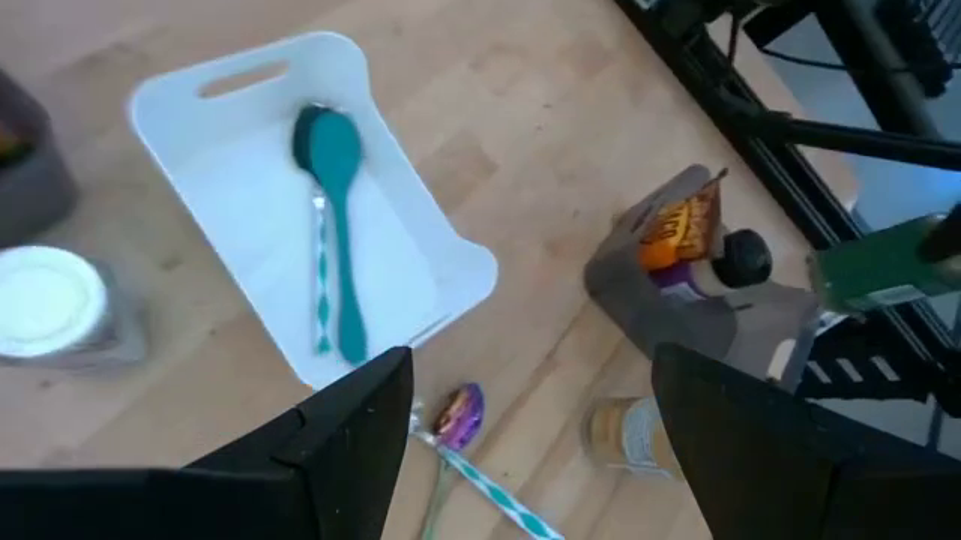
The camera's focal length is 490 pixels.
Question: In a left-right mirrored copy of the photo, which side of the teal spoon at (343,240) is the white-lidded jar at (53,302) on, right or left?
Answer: right

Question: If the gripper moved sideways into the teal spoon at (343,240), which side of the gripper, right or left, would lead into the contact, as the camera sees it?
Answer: left

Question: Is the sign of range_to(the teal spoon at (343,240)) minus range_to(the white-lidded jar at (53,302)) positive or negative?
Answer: positive

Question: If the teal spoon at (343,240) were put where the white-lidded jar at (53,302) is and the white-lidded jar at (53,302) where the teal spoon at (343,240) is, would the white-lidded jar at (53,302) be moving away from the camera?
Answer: yes

